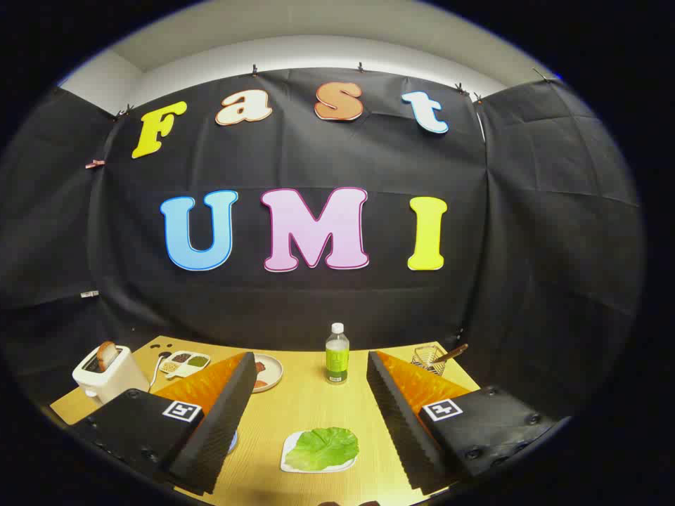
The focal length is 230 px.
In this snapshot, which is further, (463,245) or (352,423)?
(463,245)

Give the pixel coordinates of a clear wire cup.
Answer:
[428,356]

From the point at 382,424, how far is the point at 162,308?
36.91 inches

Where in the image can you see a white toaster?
[110, 374]

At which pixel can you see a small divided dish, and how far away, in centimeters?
[184, 362], 54.5 centimeters

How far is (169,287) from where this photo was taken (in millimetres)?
734

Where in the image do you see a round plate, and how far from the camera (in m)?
(269, 372), 0.580 m

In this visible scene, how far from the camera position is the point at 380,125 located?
0.746 metres

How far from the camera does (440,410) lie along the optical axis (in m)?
0.059

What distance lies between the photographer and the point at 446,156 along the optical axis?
77.6 cm

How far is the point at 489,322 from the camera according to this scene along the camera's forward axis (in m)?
0.779

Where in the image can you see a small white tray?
(290,464)

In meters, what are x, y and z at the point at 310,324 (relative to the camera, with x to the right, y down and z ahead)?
(-0.094, 0.294, 0.790)

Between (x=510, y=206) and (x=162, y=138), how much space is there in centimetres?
150.6

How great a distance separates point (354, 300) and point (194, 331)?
665mm

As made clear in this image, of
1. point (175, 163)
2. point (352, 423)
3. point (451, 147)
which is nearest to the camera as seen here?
point (352, 423)

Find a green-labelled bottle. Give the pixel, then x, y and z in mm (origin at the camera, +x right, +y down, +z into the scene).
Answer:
[337, 355], at (4, 283, 508)

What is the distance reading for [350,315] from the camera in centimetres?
79.9

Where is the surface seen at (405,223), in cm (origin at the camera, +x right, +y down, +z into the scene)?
(24.1, -12.2, 78.6)

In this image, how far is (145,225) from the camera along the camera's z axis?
70.1 cm

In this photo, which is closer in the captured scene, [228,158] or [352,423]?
[352,423]

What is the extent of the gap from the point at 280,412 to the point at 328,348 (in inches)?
8.86

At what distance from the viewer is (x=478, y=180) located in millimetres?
794
